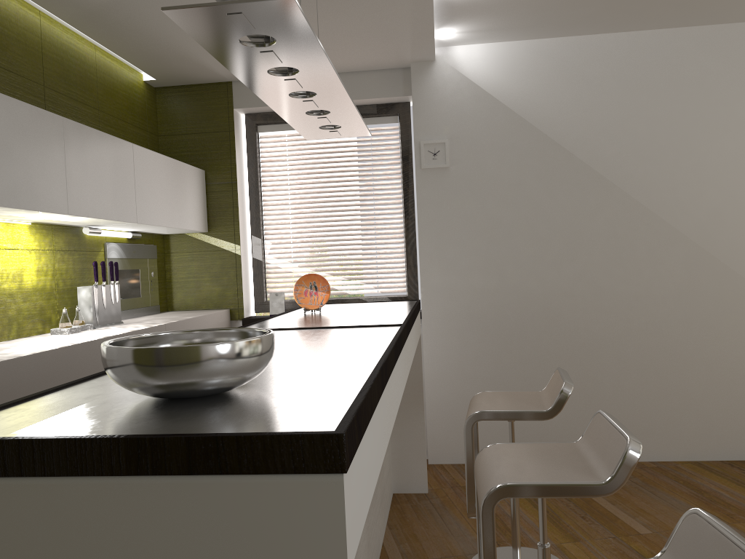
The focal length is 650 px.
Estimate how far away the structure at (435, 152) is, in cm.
423.8
